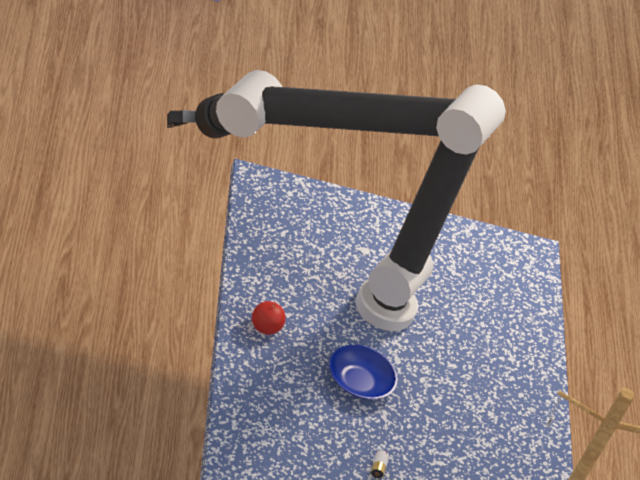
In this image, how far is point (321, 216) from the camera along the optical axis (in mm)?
4663

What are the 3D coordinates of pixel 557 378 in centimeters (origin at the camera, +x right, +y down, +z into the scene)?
(48.0, 28.0, 453.0)

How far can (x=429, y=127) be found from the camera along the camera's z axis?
416.8 centimetres

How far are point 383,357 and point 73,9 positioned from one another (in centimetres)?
190.6

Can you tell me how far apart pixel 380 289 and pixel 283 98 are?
1.483 ft

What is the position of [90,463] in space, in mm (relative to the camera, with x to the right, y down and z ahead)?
(-494, 482, 4827)

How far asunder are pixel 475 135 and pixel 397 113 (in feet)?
0.517

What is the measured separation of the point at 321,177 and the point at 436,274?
3.725 ft

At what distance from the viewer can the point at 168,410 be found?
500.4 cm

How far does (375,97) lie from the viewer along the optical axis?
4.203m

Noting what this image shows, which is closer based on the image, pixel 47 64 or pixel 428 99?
pixel 428 99

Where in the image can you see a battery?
[379, 464]

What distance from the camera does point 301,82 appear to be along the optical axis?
5.980 m

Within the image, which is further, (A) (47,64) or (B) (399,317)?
(A) (47,64)

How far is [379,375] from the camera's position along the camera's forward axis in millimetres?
4372

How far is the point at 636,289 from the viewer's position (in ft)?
19.002

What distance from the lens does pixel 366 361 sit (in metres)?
4.385

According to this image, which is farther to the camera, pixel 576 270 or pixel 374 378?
pixel 576 270
